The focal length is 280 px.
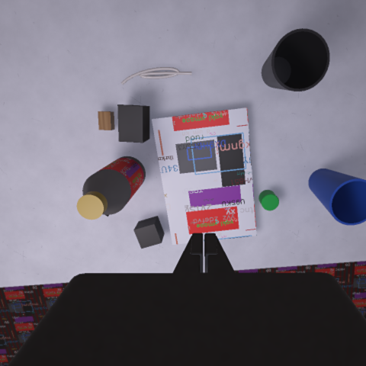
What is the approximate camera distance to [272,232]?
0.49 meters

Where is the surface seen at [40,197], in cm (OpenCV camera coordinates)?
(-24.2, 2.4, 50.1)

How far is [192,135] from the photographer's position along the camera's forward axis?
43.4cm

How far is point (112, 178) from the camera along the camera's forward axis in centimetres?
35.5

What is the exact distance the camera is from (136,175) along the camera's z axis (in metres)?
0.42

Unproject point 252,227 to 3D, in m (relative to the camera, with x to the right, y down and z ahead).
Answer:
(0.122, 0.077, 0.469)

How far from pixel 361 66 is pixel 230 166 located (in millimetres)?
251

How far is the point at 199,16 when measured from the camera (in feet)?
1.33

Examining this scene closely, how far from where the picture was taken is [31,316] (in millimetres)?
1400

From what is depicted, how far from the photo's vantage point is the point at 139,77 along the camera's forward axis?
434 mm

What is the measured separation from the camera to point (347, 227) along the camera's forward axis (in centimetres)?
47.4
